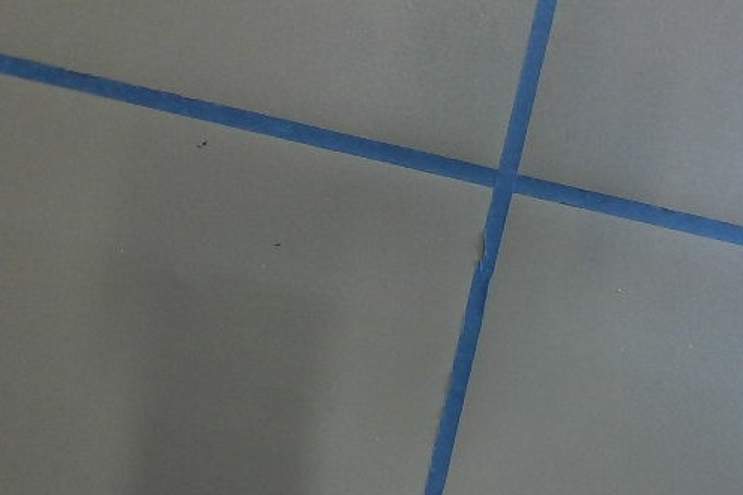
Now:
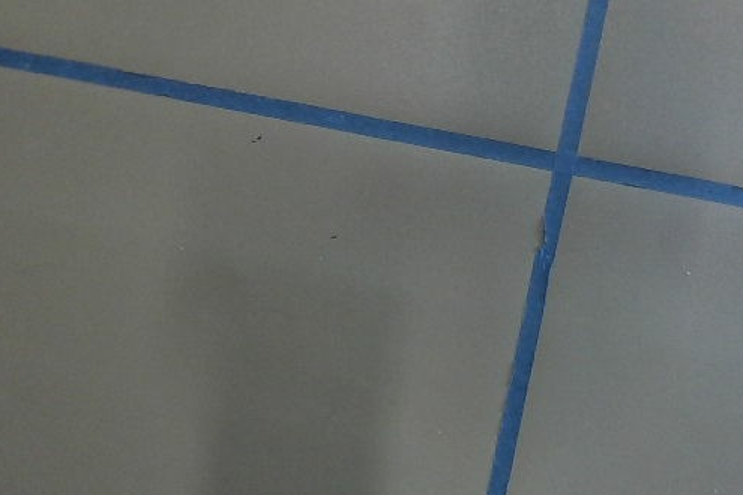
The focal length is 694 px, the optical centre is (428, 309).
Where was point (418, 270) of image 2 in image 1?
[360, 280]
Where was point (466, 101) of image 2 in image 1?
[411, 116]
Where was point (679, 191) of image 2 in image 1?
[612, 211]
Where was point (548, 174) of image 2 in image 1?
[489, 191]
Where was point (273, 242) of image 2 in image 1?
[217, 247]
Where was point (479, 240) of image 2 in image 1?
[421, 252]
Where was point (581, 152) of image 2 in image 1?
[521, 170]
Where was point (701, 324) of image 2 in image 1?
[630, 339]
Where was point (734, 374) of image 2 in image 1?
[659, 387]
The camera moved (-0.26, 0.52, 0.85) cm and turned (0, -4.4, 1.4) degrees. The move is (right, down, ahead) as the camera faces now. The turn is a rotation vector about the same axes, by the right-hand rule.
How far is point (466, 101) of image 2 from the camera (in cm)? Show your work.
Match in image 1: (411, 116)
Lens distortion: small
Without the rotation = (411, 116) rotated by (0, 4.4, -1.4) degrees = (460, 116)
Parallax in y = 116 - 101 = 15 px
Pixels from centre = 116 - 309 = -193 px
Depth = (focal length * move down - pixels from centre * move ahead) / parallax = (694 * 0.52 - (-193) * 0.85) / 15 = (360.88 - (-164.05)) / 15 = 524.93 / 15 = 35.0 cm
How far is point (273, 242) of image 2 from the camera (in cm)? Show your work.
Match in image 1: (217, 247)
Lens distortion: small
Without the rotation = (217, 247) rotated by (0, 4.4, -1.4) degrees = (273, 253)
Parallax in y = 253 - 242 = 11 px
Pixels from centre = 253 - 309 = -56 px
Depth = (focal length * move down - pixels from centre * move ahead) / parallax = (694 * 0.52 - (-56) * 0.85) / 11 = (360.88 - (-47.6)) / 11 = 408.48 / 11 = 37.1 cm
